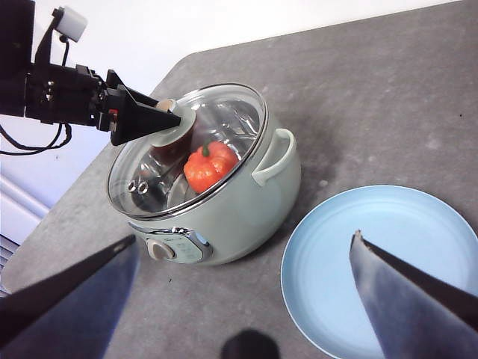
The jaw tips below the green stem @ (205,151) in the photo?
yes
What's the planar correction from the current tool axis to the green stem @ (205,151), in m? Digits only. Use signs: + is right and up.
(-0.054, -0.062)
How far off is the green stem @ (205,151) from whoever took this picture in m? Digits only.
0.468
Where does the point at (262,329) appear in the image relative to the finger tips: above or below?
below
